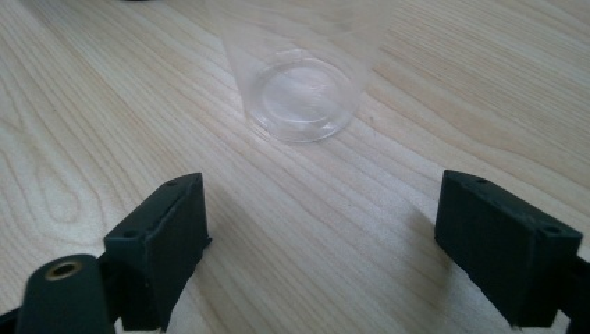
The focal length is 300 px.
the point at (27, 35) distance from lens:
6.0 inches.
deeper object, the point at (569, 148) vs the point at (116, 67):
The point at (116, 67).
3D dist the point at (27, 35) to the point at (484, 162):
8.7 inches.
depth at the point at (484, 162):
4.5 inches.
measured distance the point at (71, 36) to the point at (116, 67):
1.5 inches.
est. distance the point at (569, 148) to the point at (199, 213):
5.5 inches.
the point at (199, 213) camera distance:
3.3 inches.
the point at (71, 36) distance to camera:
6.0 inches.
